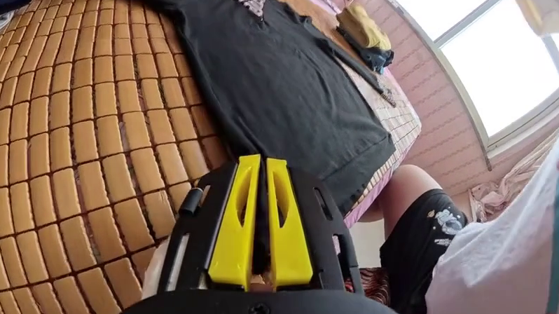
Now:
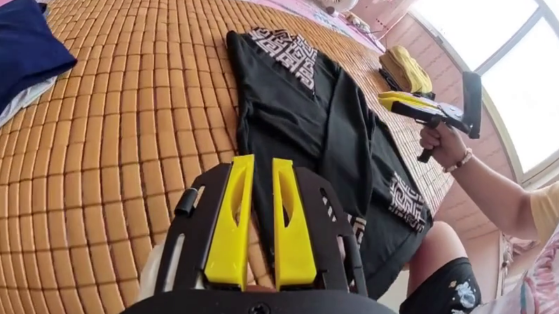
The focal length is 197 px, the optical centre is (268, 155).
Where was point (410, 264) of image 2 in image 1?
[382, 204]
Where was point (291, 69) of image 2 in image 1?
[240, 0]
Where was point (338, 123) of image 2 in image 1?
[289, 51]
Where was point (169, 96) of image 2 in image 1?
[112, 15]
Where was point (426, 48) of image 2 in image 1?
[387, 18]
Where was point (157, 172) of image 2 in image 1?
[87, 68]
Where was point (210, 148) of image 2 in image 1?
[145, 51]
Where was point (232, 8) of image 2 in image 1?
out of view
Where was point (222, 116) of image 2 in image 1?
[162, 30]
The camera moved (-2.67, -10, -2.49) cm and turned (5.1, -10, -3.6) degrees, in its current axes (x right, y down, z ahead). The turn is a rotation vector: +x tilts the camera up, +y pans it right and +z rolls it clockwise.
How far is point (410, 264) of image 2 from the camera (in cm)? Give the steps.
Same point in image 1: (382, 204)
Lens distortion: too large to triangulate
Depth: about 39.2 cm
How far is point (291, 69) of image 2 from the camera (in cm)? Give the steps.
Same point in image 1: (240, 0)
Lens distortion: too large to triangulate
Depth: about 38.7 cm
